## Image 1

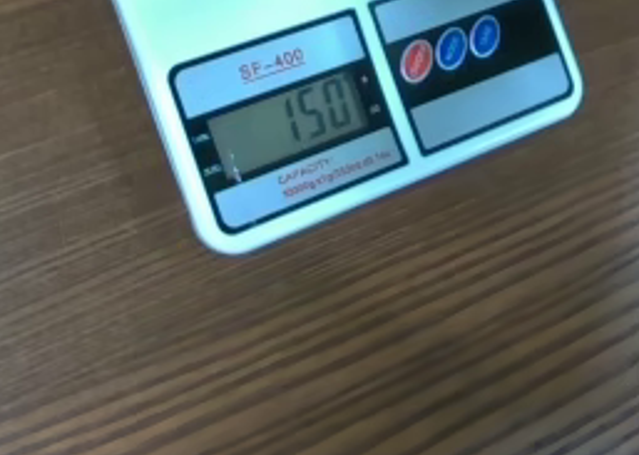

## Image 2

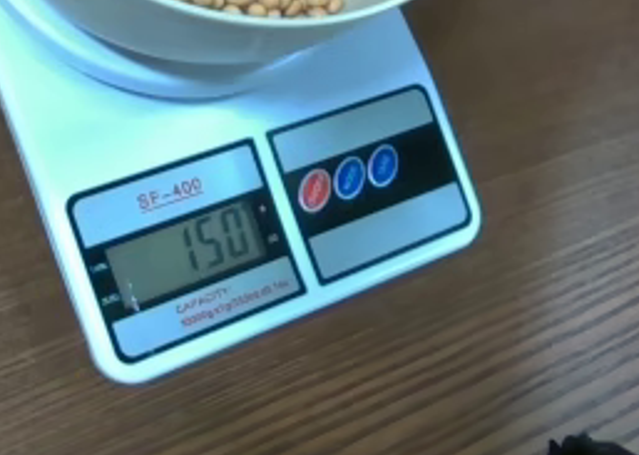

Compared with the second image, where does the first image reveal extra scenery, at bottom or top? Bottom.
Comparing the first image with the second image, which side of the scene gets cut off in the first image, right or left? Right.
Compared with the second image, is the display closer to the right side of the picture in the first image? Yes.
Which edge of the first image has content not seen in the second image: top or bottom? Bottom.
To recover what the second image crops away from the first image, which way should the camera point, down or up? Down.
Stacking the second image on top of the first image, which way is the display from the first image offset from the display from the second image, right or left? Right.
